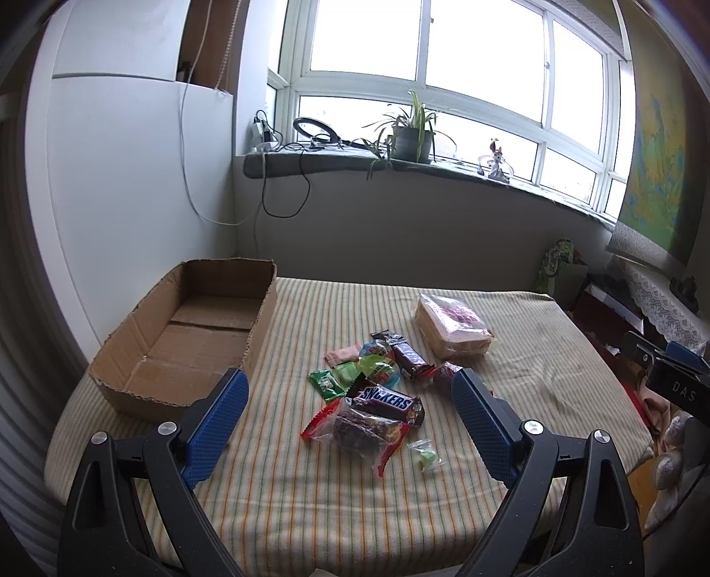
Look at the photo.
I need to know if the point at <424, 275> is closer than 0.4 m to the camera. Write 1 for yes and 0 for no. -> 0
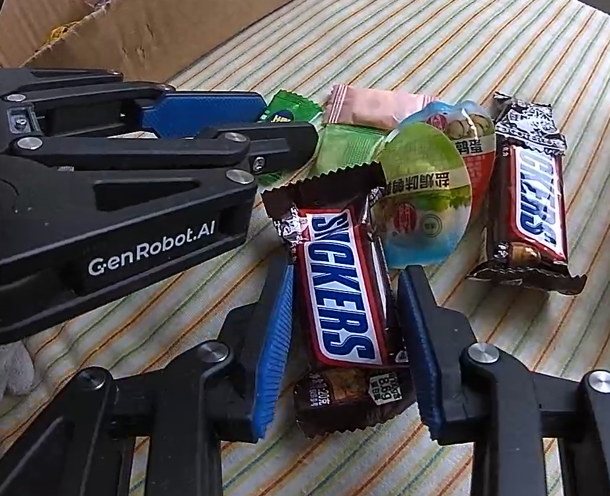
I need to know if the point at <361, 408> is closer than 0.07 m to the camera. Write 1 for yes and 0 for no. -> 0
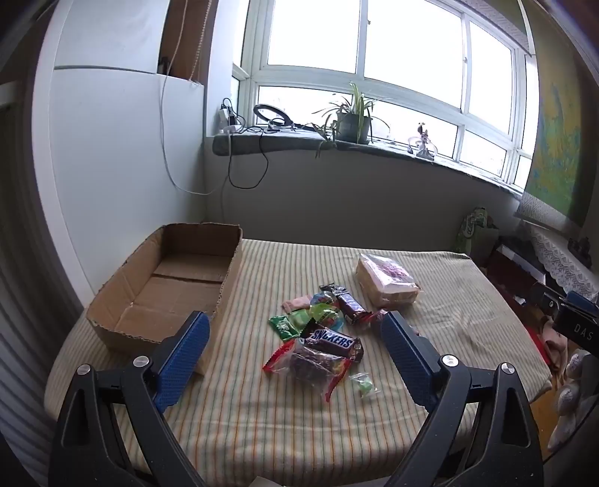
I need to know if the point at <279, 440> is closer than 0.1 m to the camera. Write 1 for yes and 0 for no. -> 0
